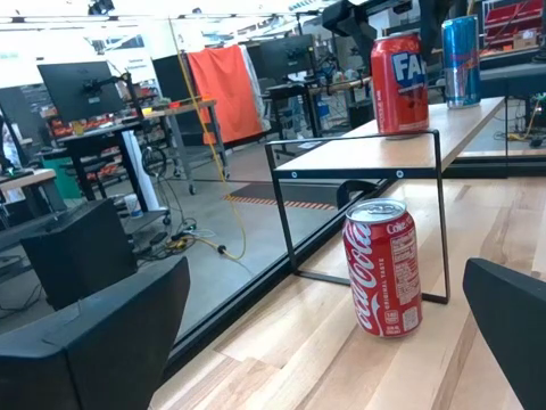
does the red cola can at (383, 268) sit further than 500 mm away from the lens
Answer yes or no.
No
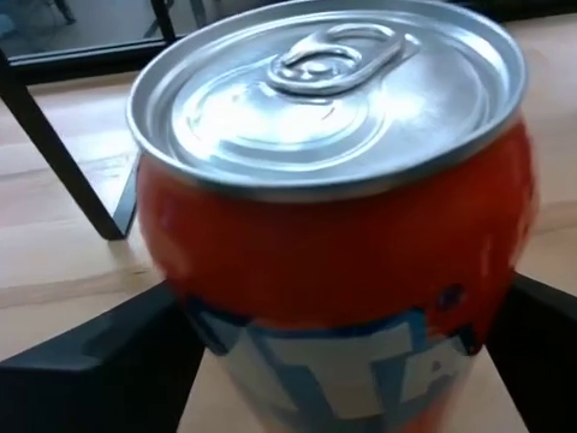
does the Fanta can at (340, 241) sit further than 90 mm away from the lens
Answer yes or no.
No
